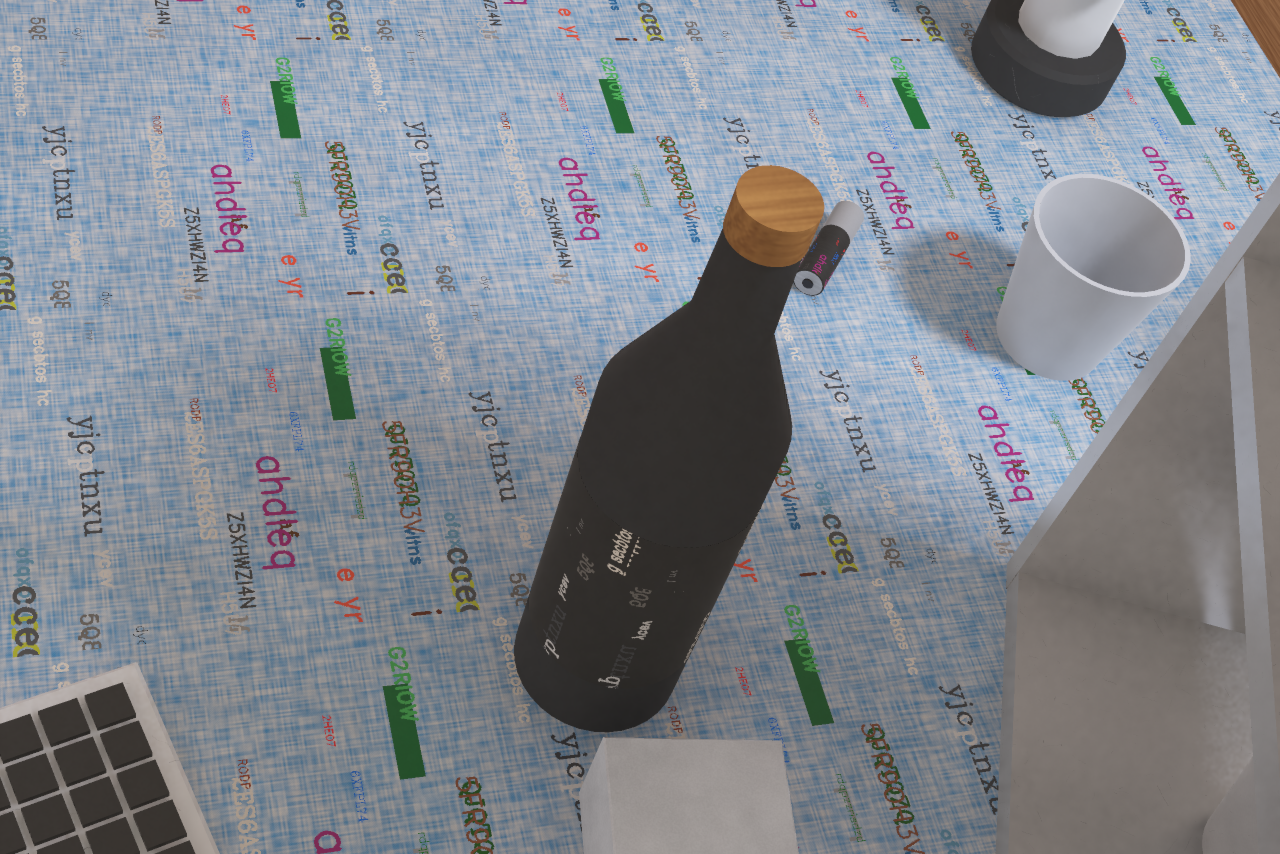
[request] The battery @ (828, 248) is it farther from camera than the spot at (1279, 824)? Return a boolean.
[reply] True
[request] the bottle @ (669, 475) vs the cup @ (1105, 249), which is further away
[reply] The farther one is the cup.
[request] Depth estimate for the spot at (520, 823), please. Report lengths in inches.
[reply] Somewhere near 30.1 inches.
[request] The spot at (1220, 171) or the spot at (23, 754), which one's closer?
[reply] It's the spot at (23, 754).
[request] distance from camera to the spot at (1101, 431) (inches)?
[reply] Depth: 32.2 inches.
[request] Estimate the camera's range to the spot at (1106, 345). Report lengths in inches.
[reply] Roughly 38.0 inches from the viewpoint.
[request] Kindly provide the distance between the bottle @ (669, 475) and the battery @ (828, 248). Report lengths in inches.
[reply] That's roughly 14.5 inches.
